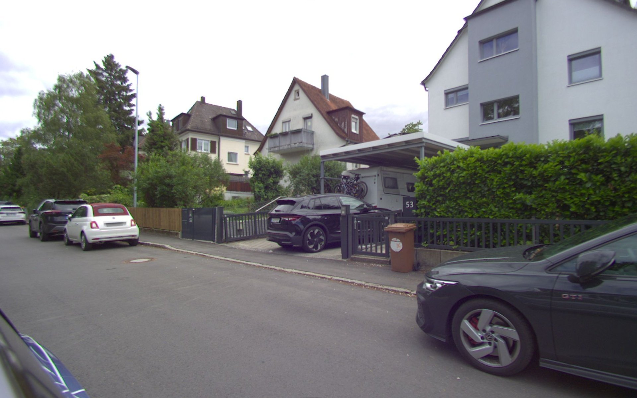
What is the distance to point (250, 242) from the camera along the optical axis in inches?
463

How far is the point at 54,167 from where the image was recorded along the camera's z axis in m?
24.9

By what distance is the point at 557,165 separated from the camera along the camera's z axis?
5442 millimetres

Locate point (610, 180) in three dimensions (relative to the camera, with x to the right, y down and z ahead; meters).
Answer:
(4.53, -0.26, 5.05)

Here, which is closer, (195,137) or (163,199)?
(163,199)

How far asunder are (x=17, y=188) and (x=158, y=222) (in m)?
37.8

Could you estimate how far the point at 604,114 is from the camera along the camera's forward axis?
44.0 feet

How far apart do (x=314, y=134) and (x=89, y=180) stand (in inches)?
916

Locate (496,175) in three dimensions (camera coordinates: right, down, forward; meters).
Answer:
(3.34, -0.40, 6.03)

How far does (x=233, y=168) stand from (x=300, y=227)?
92.4 feet

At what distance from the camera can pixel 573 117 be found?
14106 mm

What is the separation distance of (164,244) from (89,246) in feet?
7.12

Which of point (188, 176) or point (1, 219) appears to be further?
point (1, 219)

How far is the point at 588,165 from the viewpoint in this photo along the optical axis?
518 cm

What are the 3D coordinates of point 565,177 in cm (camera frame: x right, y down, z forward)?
(406, -32, 533)

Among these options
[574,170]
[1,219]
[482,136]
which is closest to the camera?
[574,170]

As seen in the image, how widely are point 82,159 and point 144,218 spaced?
17.5m

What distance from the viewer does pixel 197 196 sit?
16315 millimetres

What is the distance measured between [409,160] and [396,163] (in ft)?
1.89

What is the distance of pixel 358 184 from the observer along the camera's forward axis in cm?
1354

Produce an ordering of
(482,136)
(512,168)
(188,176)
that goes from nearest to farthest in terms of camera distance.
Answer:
(512,168)
(188,176)
(482,136)

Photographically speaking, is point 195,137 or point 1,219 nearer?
point 1,219

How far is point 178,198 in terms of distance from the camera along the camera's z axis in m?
13.8
